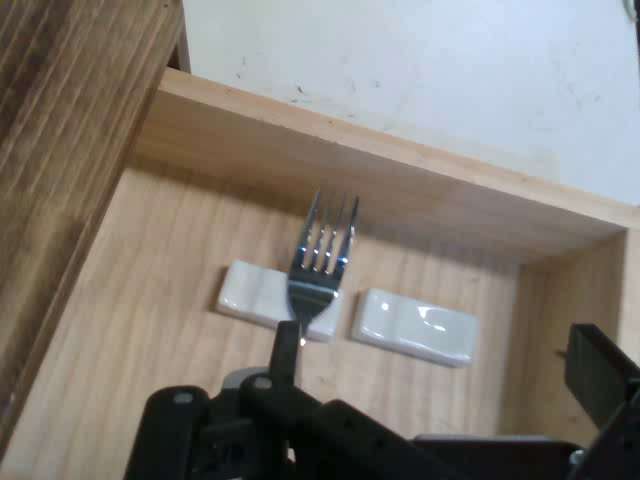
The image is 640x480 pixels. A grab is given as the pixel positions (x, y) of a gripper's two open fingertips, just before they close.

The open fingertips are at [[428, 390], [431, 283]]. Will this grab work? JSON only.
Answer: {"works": true}

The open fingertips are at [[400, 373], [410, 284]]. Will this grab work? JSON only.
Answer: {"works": true}

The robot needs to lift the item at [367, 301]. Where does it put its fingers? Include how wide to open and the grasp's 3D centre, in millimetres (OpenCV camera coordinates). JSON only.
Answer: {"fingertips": [[405, 371], [419, 289]], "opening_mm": 57, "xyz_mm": [60, 59, 398]}

